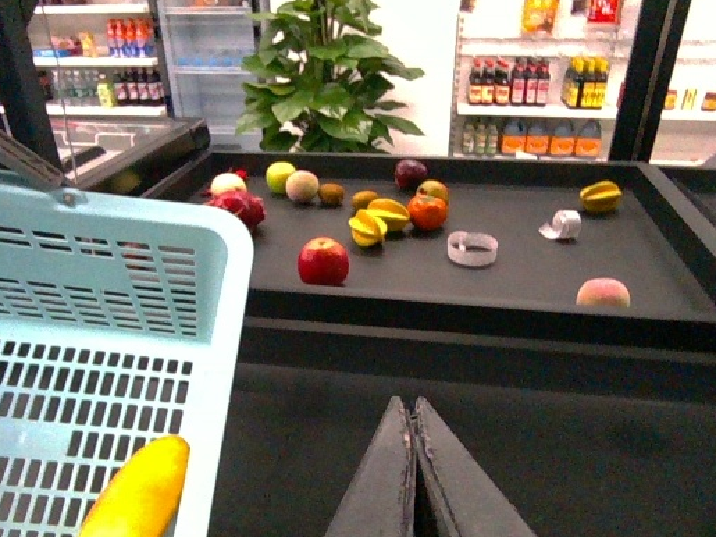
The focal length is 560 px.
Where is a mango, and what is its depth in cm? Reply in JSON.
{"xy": [128, 521], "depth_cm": 39.2}
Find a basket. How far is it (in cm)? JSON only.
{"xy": [72, 316], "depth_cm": 49.4}
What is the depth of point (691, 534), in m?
0.586
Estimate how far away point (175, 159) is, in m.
1.424
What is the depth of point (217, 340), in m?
0.344
